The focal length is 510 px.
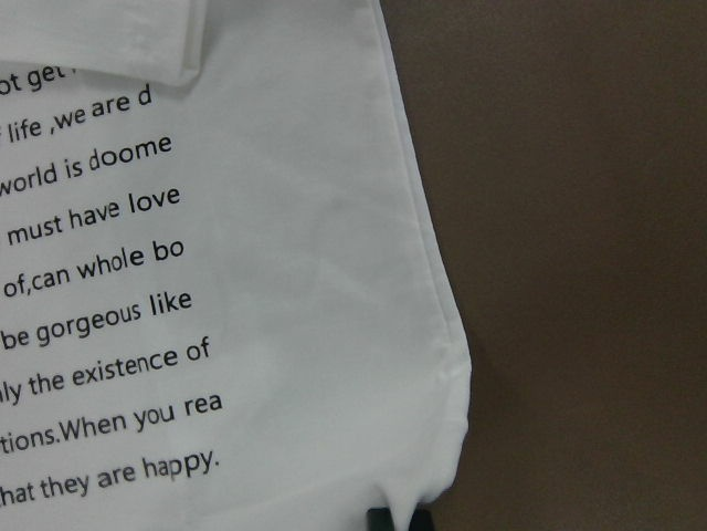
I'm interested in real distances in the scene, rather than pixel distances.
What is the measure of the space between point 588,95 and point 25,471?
289 mm

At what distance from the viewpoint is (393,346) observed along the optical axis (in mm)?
209

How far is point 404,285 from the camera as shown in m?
0.209

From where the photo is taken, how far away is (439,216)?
0.686 ft

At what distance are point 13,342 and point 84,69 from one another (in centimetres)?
12.5

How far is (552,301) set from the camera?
0.203 metres

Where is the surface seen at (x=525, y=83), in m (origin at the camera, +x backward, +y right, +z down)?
(-0.206, 0.069, -0.073)

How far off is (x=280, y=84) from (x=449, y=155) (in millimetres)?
77

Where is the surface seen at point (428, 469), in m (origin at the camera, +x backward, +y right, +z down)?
(-0.179, 0.026, 0.072)

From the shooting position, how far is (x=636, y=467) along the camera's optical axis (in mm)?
199

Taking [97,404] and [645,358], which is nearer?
[645,358]

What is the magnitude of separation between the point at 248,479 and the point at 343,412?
0.164 ft

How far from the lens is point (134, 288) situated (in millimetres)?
222

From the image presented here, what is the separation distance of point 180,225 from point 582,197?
0.548ft

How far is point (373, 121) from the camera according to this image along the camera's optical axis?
21.2 cm

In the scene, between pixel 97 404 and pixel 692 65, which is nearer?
pixel 692 65

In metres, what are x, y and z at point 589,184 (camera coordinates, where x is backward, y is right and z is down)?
(-0.203, 0.093, -0.032)

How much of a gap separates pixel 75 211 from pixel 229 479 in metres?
0.135

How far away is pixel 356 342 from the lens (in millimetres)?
211

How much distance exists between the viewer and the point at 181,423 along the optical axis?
0.219m
